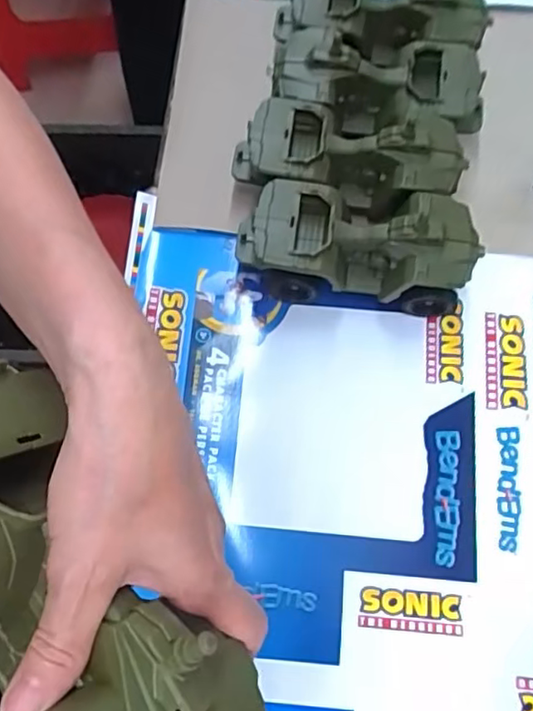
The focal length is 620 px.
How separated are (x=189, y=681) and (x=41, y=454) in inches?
3.87

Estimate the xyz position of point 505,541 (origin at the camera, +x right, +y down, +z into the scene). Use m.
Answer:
(0.185, 0.145, 0.479)

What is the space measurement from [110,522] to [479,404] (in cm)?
39.4

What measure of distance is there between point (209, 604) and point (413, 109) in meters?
0.474

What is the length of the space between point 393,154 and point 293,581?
35.0 centimetres

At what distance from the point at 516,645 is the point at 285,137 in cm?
43.6

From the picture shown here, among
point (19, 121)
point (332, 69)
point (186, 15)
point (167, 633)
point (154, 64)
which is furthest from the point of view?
point (154, 64)

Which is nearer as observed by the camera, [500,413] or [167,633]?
[167,633]

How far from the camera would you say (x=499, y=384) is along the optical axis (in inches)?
20.50

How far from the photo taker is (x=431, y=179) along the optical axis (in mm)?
515

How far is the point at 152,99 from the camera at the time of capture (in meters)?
1.421

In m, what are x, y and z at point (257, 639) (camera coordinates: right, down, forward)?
(-0.004, 0.114, 0.241)

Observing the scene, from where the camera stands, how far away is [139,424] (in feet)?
0.654

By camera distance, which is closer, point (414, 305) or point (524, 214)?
point (414, 305)

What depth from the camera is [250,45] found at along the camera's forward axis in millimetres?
723

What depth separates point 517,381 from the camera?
52.2 cm

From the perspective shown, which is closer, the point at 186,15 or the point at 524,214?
the point at 524,214

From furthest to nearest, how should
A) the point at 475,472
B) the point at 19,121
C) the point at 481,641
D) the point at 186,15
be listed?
the point at 186,15 > the point at 475,472 > the point at 481,641 > the point at 19,121

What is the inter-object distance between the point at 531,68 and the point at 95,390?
0.704 meters

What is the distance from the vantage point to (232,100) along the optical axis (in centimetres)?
81.0

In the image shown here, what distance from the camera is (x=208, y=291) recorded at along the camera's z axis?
55.0cm

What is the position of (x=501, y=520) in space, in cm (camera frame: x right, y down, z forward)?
(18.4, 13.0, 48.5)

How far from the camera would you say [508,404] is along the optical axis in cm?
51.5
